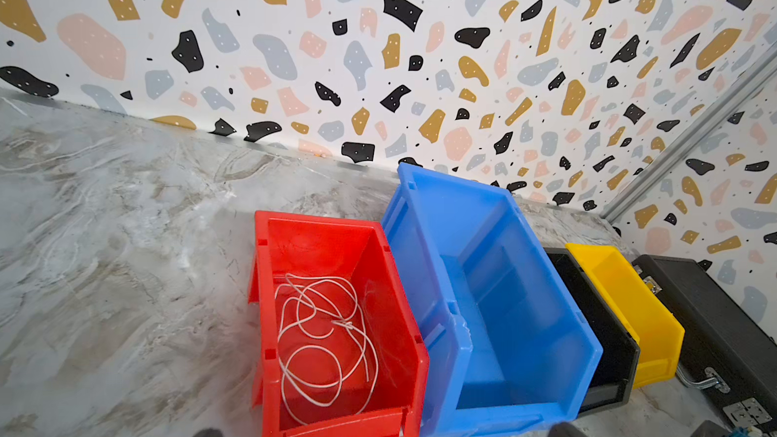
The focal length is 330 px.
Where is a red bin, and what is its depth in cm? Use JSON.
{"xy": [303, 246], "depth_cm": 31.5}
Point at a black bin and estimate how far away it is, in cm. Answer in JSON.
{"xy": [610, 386], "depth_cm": 36.4}
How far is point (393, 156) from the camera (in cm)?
56.3
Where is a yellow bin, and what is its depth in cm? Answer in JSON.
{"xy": [650, 322], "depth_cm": 45.6}
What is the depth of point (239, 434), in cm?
24.5
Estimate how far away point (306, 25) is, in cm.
38.9
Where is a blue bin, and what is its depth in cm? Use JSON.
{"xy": [515, 351], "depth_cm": 36.0}
